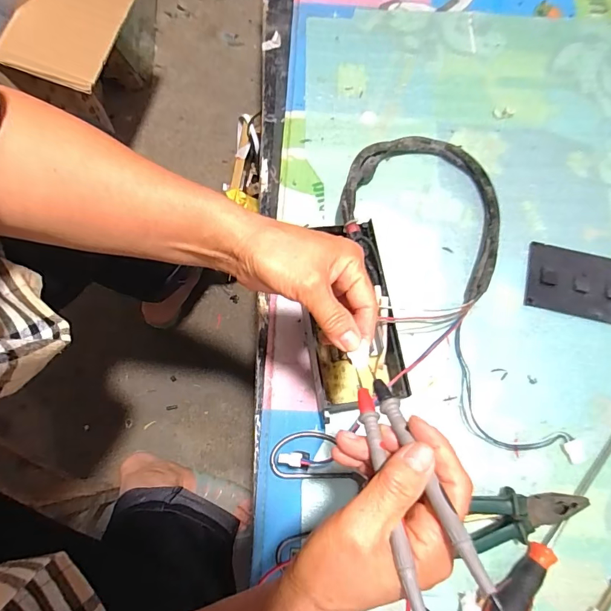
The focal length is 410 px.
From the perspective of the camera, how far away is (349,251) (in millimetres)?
298

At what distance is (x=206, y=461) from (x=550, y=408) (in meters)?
0.536

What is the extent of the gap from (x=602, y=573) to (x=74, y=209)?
22.99 inches

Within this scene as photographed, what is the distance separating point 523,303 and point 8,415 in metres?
0.839

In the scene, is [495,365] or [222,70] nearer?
[495,365]

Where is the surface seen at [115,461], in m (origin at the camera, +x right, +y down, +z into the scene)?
(-0.324, 0.269, 0.680)

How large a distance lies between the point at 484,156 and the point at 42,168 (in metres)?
0.514

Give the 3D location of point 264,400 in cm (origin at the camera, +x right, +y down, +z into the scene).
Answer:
(-4.6, 10.9, 44.7)

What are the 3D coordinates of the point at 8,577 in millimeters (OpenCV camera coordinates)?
(-171, 157, 224)

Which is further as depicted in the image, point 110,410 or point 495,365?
point 110,410

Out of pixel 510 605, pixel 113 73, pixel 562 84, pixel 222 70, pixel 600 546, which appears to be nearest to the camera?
pixel 510 605

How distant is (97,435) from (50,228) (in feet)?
1.684

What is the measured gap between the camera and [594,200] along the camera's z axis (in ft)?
1.756

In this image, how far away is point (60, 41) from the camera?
649 millimetres

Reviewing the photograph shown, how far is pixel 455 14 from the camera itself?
655 mm

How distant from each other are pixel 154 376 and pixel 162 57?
745 millimetres

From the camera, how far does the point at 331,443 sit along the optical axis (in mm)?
427

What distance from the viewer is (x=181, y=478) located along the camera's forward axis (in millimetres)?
607

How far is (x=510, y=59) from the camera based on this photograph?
62.7cm

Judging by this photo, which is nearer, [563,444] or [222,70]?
[563,444]

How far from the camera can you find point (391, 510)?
0.640ft

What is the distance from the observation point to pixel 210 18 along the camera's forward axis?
1054 mm

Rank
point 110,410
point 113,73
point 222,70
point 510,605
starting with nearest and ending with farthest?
point 510,605
point 110,410
point 113,73
point 222,70
